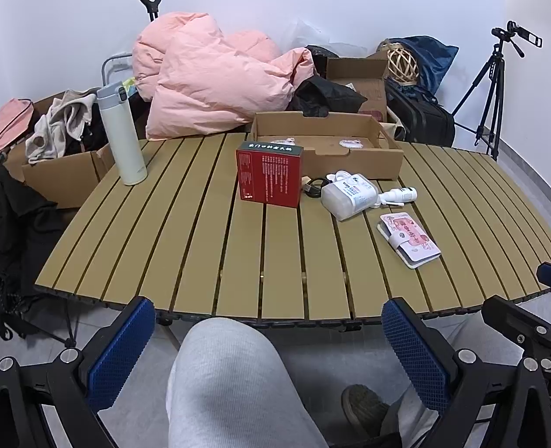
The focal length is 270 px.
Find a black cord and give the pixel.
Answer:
[313, 186]

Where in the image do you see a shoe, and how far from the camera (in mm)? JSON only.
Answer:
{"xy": [361, 404], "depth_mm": 534}

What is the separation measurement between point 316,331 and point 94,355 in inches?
31.72

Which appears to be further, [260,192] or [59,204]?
[59,204]

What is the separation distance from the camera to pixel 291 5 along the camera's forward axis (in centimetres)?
82.6

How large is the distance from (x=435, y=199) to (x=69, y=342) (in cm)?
115.3

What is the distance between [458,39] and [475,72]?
0.21 m

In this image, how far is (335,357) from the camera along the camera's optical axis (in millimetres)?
722

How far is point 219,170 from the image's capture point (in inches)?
21.88

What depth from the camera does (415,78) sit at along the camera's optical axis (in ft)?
2.91

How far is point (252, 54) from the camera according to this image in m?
0.84

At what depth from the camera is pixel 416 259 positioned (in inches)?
14.07

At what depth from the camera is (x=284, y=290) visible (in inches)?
13.59

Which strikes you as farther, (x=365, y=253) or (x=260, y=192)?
(x=260, y=192)

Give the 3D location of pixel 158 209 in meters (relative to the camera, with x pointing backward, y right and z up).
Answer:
(-0.465, -0.216, 0.027)

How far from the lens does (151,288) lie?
0.34 m

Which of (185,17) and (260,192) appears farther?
(185,17)

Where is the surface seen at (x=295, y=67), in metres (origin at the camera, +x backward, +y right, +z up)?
(-0.682, 0.062, 0.450)

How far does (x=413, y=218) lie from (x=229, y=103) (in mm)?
498
